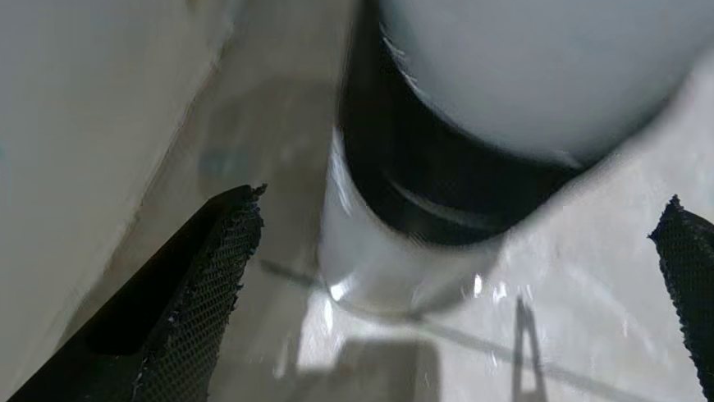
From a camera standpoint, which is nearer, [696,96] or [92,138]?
[92,138]

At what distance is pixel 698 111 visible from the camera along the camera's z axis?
0.295m

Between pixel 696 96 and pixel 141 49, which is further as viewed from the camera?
pixel 696 96

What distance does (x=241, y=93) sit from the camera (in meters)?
0.274

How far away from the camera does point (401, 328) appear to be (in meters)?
0.241

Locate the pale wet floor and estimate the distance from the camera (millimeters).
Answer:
[585, 336], 246 millimeters

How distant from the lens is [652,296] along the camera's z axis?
0.836ft

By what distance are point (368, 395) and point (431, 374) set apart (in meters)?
0.030

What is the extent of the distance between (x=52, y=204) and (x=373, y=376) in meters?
0.145

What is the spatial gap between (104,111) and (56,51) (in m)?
0.038

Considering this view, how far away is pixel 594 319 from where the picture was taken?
0.819ft

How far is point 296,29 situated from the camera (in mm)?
288

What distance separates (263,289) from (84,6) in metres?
0.127

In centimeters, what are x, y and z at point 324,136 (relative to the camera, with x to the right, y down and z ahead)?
(-1.6, -3.2, 26.9)

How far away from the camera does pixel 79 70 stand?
0.642ft

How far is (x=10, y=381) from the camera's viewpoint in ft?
0.706

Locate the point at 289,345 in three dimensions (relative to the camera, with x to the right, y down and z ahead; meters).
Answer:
(-0.030, 0.065, 0.235)
